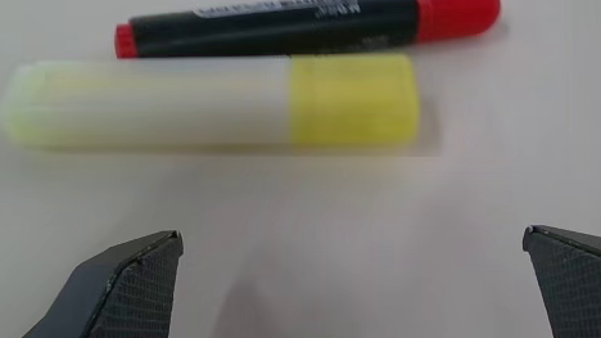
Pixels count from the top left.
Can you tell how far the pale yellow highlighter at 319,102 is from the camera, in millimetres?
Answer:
141 millimetres
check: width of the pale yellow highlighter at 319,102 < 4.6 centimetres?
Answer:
Yes
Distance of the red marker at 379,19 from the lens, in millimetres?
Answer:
169 millimetres
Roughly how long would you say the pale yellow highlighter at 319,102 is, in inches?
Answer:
5 inches
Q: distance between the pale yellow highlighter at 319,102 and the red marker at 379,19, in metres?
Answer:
0.05 metres
